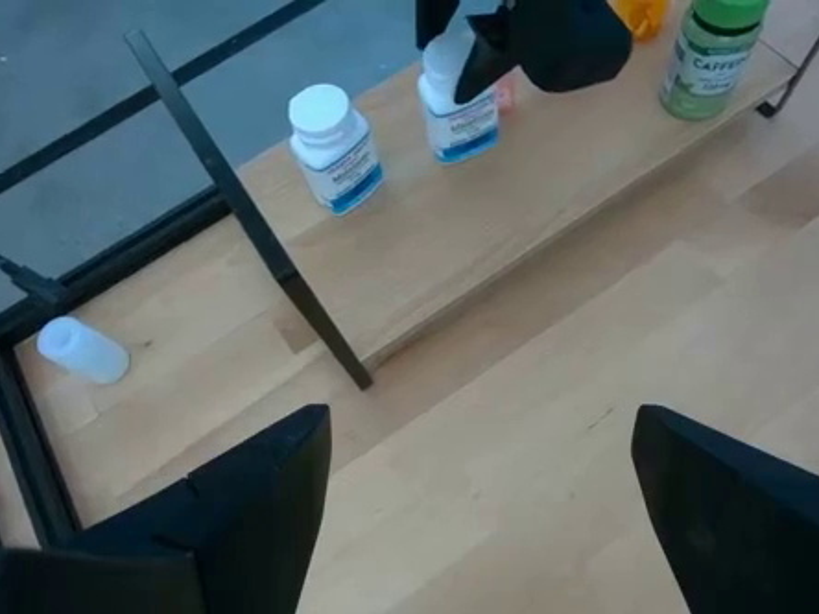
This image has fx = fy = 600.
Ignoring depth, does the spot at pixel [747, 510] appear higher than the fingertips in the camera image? Nope.
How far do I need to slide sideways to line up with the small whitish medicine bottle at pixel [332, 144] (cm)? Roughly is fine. Left: 7 cm.
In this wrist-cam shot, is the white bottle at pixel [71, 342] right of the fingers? Nope.
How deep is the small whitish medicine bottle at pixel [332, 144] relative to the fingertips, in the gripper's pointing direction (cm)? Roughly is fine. 30 cm.
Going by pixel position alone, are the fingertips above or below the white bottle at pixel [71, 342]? Below.
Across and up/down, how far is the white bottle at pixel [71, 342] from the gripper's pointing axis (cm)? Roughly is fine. Left: 26 cm, down: 9 cm.
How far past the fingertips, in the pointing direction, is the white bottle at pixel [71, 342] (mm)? 291 mm.
